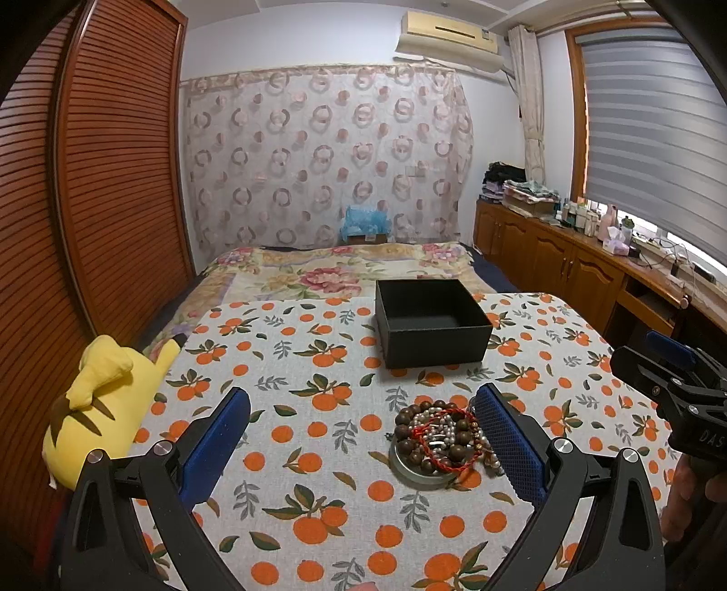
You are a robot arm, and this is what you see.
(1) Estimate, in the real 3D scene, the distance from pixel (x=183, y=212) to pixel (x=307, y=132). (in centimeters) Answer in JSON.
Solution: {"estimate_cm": 117.8}
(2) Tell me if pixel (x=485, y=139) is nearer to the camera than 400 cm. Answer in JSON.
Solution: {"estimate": true}
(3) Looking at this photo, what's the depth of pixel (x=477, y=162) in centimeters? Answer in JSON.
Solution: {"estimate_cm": 200.9}
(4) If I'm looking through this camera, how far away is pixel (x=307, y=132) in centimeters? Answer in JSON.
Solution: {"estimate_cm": 177.0}
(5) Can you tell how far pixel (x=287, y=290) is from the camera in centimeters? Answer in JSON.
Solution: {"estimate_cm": 113.7}
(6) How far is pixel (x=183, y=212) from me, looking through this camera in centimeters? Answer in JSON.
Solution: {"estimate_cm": 109.8}
